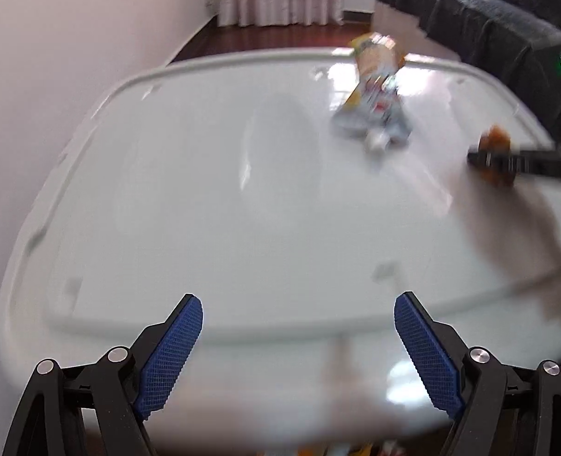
Point [423, 212] — depth? (in millimetres)
Answer: About 195 mm
For point [340, 287] and point [131, 242], whose distance to the camera is larger?
Answer: Point [131, 242]
Work out how far point [123, 280] is from the camera's viewpoint. (in millimetres)
Answer: About 172 mm
Work out whether point [163, 193] or point [277, 376] is the more distant one.
Answer: Point [163, 193]
Distance of point [423, 212] relative to point [131, 242]? (in millimetres)
Answer: About 220 mm
